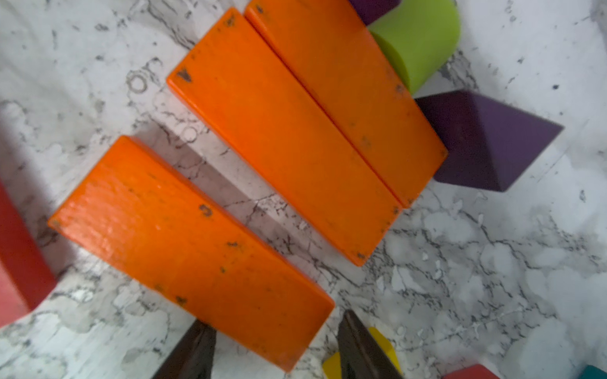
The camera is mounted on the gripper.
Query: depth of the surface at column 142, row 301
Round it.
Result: Roughly 9 centimetres
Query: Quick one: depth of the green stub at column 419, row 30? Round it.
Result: Roughly 10 centimetres
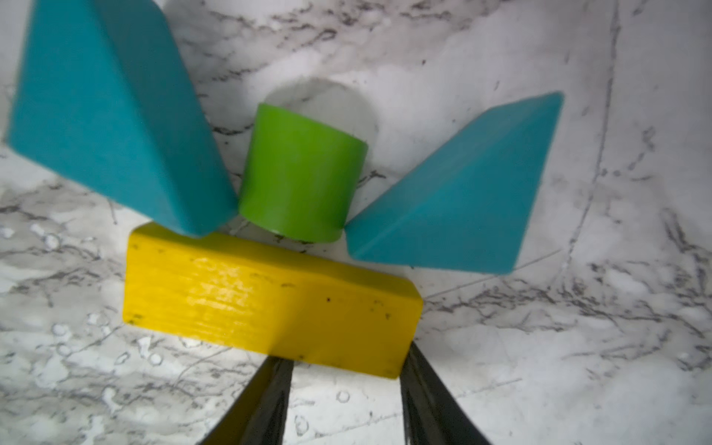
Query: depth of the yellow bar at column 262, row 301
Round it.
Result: Roughly 8 centimetres
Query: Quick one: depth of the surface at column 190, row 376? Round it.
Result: Roughly 10 centimetres
